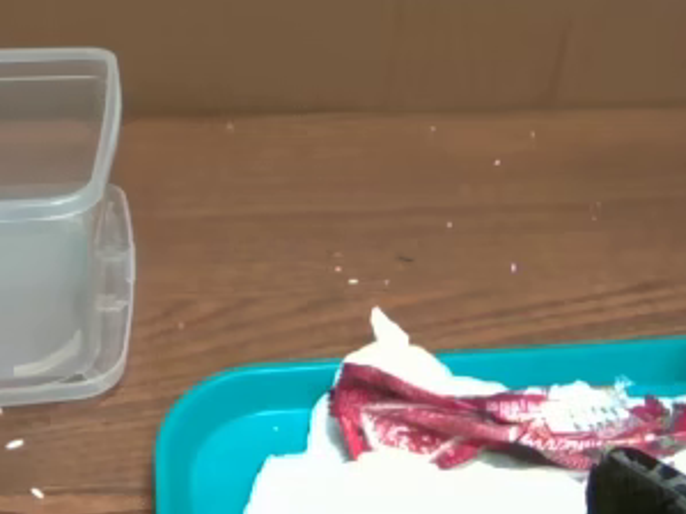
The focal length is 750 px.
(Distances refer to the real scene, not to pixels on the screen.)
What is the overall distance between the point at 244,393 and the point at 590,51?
0.469m

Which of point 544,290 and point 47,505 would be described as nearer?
point 47,505

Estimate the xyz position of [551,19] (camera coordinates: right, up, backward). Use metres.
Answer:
(0.167, 0.194, -0.623)

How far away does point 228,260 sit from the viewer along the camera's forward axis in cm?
43.3

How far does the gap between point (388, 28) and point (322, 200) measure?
0.596ft

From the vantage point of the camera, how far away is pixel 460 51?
2.038ft

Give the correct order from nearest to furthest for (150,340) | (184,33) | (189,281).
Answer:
(150,340)
(189,281)
(184,33)

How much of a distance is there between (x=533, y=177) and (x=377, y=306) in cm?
20.4

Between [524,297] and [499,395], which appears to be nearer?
[499,395]

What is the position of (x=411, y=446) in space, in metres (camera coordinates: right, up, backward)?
(0.025, -0.072, -0.294)

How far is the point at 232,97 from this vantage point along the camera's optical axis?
23.78 inches

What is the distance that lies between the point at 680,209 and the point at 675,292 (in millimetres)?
106

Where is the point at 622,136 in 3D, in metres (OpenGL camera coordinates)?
(0.222, 0.098, -0.631)

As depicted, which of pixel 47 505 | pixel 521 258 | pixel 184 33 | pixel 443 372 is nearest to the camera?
pixel 47 505

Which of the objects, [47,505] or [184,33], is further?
[184,33]

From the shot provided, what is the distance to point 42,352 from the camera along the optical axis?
321 mm

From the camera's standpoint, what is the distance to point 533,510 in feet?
0.899

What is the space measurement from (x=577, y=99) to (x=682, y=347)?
13.64 inches

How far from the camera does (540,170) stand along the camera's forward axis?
1.858 feet

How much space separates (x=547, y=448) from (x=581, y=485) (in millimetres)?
16

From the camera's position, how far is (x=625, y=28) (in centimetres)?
64.1

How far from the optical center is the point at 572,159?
23.07 inches

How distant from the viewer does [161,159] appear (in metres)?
0.534
